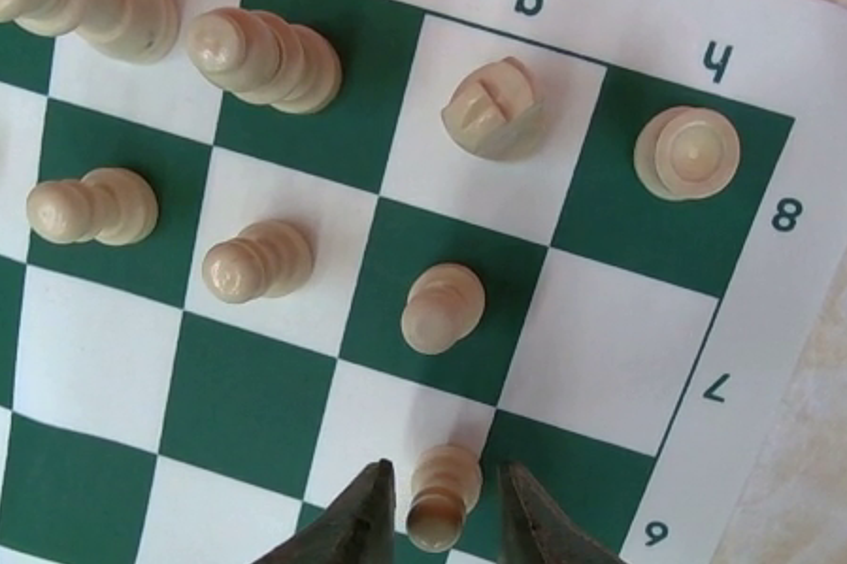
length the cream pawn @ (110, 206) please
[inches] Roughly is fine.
Approx. 1 in

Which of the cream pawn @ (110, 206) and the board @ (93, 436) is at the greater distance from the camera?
The board

